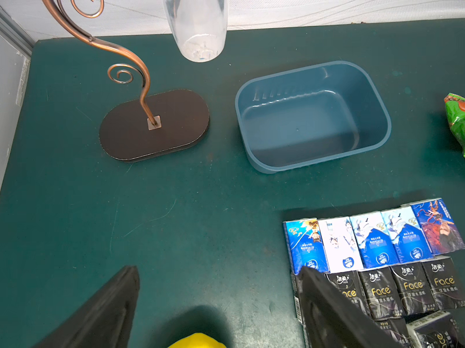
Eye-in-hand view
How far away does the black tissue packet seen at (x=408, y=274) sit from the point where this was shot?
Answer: The camera is 11.4 inches from the black tissue packet seen at (x=408, y=274).
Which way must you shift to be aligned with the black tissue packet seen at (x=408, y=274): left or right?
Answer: The black tissue packet seen at (x=408, y=274)? right.
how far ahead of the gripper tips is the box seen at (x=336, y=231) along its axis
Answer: 6.6 inches.
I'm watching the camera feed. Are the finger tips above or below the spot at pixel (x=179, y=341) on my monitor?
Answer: In the photo, the finger tips are above the spot at pixel (x=179, y=341).
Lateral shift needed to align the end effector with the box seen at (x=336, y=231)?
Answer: About 7.3 inches to the right, I think.
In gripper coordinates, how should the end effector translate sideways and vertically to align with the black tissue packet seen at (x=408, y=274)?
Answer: The in-plane displacement from the gripper axis to the black tissue packet seen at (x=408, y=274) amounts to 11.1 inches to the right and 6.9 inches down.
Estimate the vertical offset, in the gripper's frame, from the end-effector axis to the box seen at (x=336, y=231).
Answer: For the arm to point straight at the box seen at (x=336, y=231), its up/down shift in the gripper's own frame is 5.1 inches down.
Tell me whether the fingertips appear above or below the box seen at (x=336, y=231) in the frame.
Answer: In the frame, the fingertips are below the box seen at (x=336, y=231).
